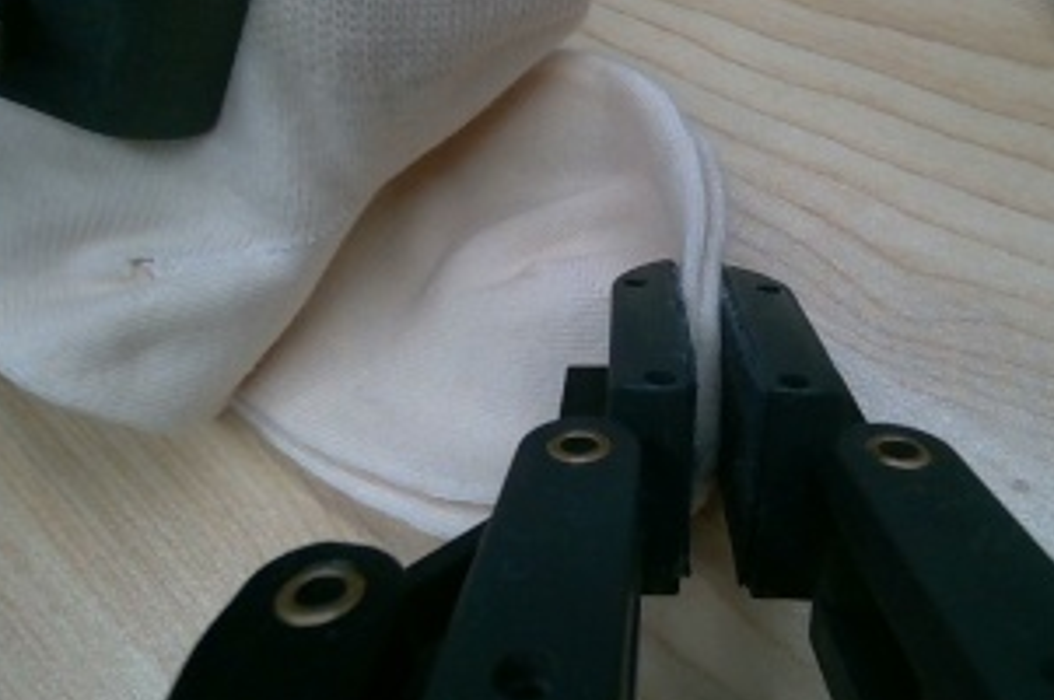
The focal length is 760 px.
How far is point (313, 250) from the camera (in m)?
0.091
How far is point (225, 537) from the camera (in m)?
0.110
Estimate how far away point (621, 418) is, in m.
0.073
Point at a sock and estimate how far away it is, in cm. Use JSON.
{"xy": [404, 383], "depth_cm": 10.4}
